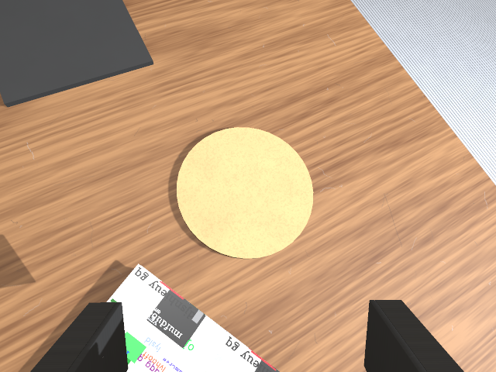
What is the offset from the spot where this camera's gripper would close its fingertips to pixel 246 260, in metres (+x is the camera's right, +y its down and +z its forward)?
(0.000, 0.002, 0.105)

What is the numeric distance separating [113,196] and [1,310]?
0.085m

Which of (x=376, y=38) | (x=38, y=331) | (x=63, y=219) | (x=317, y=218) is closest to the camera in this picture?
(x=38, y=331)

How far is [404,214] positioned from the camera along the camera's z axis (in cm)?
23.1

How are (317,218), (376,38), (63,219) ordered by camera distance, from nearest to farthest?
(63,219), (317,218), (376,38)

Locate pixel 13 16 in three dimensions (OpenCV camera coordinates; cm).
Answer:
(-17.4, -12.6, 23.1)

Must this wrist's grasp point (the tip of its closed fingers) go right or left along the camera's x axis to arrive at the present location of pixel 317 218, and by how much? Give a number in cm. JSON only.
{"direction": "right", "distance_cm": 4.9}

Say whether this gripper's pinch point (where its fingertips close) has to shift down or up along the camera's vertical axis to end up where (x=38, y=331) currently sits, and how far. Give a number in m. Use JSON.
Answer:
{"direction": "down", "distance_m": 0.034}

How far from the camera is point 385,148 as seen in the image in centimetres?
24.8

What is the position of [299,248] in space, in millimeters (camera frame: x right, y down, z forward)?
(35, 42, 210)

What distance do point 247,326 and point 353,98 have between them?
7.68 inches

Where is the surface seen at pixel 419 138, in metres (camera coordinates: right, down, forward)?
(0.141, -0.039, 0.256)

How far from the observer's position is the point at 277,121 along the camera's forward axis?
24.1 centimetres

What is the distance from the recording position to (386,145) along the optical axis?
24.9cm

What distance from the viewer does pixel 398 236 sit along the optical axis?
22.4 cm

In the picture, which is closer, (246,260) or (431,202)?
(246,260)

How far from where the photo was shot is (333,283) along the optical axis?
0.206 meters

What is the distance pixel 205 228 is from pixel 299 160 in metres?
0.084

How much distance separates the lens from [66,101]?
0.220 meters

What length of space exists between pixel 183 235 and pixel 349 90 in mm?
180

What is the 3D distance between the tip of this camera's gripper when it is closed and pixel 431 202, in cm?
20.2

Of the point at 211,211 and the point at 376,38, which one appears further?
the point at 376,38

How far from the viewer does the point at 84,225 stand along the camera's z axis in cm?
19.4

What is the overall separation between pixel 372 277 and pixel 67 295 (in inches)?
7.58

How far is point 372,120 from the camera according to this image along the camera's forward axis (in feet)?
0.837

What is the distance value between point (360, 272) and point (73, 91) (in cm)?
23.8
